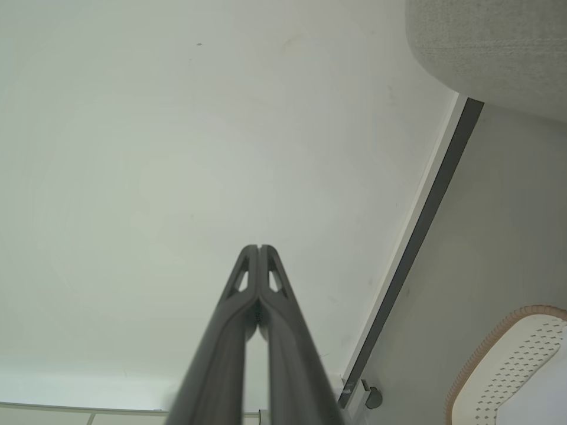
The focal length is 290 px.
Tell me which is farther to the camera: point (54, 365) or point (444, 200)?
point (54, 365)

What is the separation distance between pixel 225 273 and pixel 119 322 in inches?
15.27

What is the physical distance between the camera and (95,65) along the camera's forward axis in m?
0.53

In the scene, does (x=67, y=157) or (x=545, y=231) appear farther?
(x=67, y=157)

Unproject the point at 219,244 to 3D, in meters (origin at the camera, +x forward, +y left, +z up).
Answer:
(0.733, 0.167, -0.082)

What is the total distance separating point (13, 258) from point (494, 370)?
1071 mm

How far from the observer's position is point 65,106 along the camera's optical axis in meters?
0.55

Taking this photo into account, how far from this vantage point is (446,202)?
0.72 m

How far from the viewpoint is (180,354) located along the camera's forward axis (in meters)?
0.92

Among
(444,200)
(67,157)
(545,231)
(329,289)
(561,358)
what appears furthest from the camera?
(329,289)

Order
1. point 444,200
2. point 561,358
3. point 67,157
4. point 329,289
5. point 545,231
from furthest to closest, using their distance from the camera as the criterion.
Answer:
point 329,289 > point 444,200 > point 67,157 > point 545,231 > point 561,358

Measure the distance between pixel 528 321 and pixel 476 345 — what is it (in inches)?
10.71

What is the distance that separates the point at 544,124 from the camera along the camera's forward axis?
504 millimetres

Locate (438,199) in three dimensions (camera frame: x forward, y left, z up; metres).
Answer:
(0.732, -0.378, 0.031)

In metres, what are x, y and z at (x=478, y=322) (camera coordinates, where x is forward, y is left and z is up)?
(0.591, -0.400, -0.226)

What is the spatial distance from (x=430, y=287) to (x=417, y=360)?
20.4 centimetres

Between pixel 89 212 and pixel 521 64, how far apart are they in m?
0.78

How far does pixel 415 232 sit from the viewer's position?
76.8 centimetres

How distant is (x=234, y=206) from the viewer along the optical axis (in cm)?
68.8

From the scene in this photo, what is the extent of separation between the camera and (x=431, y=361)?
0.70 meters

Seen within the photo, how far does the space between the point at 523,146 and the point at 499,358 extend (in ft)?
1.23

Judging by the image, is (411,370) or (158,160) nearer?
(158,160)

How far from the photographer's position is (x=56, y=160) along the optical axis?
0.59 m
